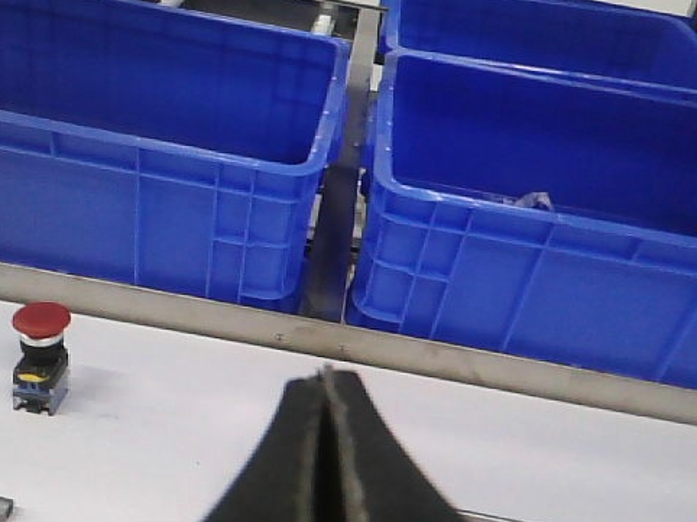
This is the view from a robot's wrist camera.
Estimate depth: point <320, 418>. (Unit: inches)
3.8 in
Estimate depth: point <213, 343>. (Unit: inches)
24.5 in
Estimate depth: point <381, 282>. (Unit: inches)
23.8 in
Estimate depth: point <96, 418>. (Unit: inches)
20.5 in
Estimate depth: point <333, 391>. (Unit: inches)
4.2 in
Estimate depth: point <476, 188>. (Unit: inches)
34.3 in
